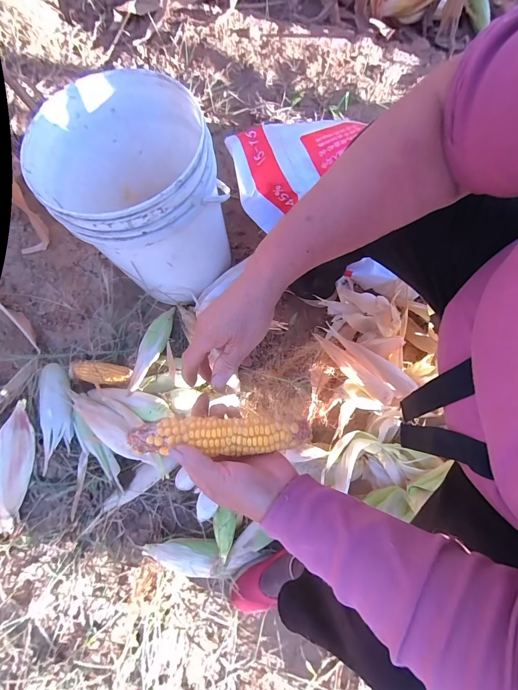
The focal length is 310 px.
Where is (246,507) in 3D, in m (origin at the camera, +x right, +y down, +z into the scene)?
(-0.011, 0.147, 0.282)

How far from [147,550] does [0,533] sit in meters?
0.348

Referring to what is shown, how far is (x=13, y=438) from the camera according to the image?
0.673m

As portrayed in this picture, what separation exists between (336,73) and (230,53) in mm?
324

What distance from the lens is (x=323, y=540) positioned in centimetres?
26.5

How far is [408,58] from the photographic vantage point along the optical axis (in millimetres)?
948

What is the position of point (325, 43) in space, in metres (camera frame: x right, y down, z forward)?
(0.203, -0.920, 0.950)

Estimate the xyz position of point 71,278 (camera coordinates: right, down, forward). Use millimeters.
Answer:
(-494, -174, 820)

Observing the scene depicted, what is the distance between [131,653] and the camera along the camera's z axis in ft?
2.089

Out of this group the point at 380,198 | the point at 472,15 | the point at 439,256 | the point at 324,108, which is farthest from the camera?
the point at 472,15

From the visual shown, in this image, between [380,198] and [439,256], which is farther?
[439,256]

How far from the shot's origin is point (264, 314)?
30.0 centimetres

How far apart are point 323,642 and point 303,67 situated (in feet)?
4.343

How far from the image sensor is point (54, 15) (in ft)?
3.396

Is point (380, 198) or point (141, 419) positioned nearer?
point (380, 198)

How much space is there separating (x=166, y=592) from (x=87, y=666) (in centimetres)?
20.0

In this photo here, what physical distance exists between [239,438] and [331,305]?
0.424m

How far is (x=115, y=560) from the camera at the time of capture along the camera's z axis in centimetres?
65.8

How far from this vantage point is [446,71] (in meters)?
0.243

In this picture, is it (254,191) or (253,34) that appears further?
(253,34)

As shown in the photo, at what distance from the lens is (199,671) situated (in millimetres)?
661

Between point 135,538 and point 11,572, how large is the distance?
0.904 ft

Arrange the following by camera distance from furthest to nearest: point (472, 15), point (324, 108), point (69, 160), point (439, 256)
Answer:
1. point (472, 15)
2. point (324, 108)
3. point (69, 160)
4. point (439, 256)
